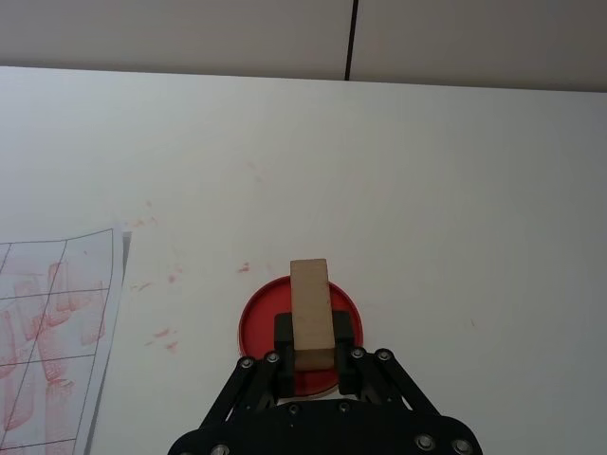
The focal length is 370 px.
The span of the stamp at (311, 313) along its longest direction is five centimetres.
